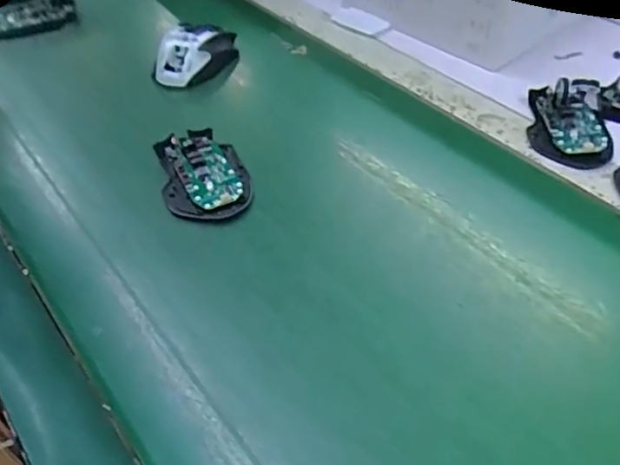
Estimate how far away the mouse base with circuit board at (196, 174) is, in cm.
51.1
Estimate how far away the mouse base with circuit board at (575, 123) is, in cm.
54.8
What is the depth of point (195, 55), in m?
0.627
